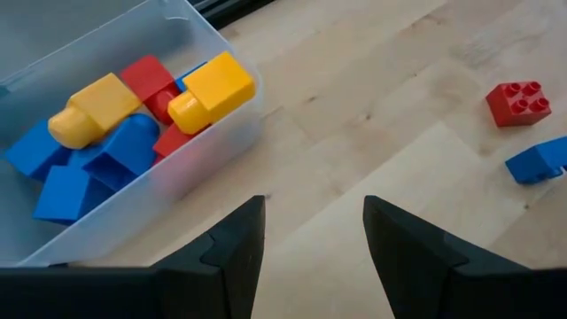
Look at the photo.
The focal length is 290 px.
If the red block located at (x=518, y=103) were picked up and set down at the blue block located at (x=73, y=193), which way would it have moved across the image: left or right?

Left

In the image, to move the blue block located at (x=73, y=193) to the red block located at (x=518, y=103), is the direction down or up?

Up

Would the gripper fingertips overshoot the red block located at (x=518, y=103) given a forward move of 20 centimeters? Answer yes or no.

Yes

